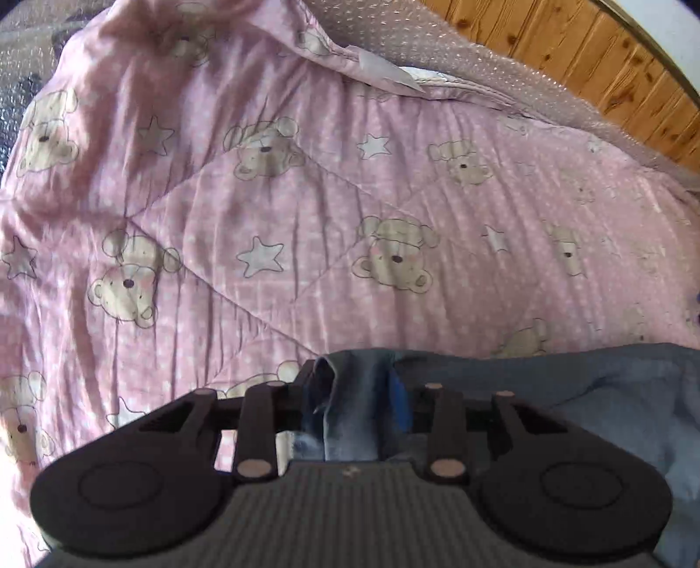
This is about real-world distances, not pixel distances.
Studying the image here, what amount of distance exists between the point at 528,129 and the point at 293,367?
1.189ft

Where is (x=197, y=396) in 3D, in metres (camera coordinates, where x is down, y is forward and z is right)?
(0.032, 0.087, -0.047)

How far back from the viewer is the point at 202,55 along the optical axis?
0.161 metres

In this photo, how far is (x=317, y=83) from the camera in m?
0.228

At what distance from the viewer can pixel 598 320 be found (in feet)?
0.711

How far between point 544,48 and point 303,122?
31.1 centimetres

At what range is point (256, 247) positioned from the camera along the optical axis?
0.191 metres

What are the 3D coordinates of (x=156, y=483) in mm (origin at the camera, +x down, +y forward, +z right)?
(37, 46, -38)

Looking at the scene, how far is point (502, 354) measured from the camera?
0.189 meters

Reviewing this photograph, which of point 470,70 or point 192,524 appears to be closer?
point 192,524

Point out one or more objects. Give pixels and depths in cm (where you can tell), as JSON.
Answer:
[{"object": "blue-grey garment", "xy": [613, 402]}, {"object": "wooden panel", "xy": [591, 57]}, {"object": "pink quilt", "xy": [306, 197], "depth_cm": 21.2}]

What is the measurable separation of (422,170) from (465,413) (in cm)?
21.2

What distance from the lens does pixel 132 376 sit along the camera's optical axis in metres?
0.144

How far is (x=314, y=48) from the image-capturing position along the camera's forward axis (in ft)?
0.649

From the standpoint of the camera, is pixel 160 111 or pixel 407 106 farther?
pixel 407 106

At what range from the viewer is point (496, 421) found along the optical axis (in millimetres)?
80

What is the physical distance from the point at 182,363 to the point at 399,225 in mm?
163
